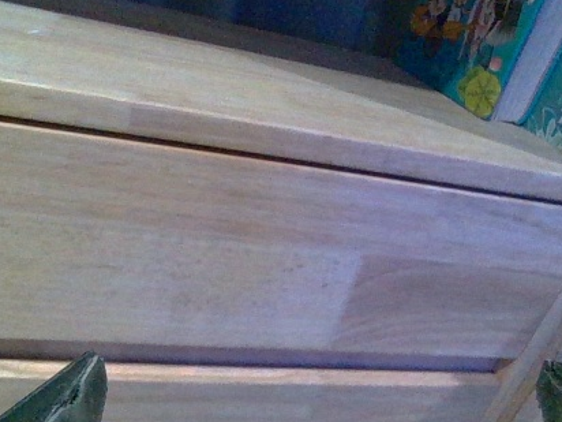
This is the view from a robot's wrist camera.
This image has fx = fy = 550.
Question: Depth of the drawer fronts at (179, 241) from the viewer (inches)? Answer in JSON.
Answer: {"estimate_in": 11.9}

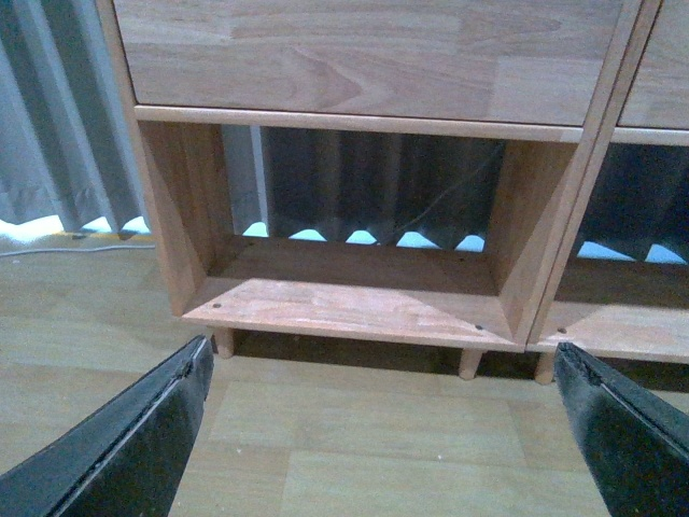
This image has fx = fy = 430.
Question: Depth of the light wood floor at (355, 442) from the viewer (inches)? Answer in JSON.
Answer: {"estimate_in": 28.1}

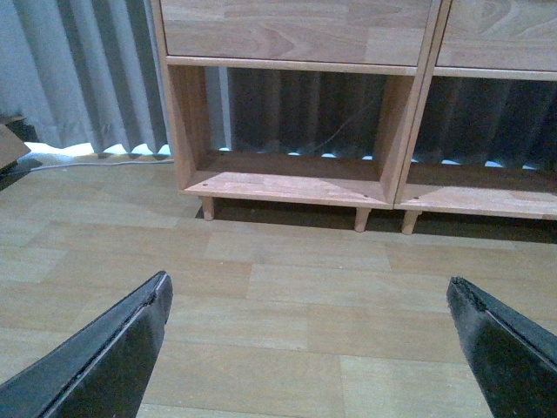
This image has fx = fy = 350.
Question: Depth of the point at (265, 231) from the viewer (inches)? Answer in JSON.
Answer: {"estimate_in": 41.3}

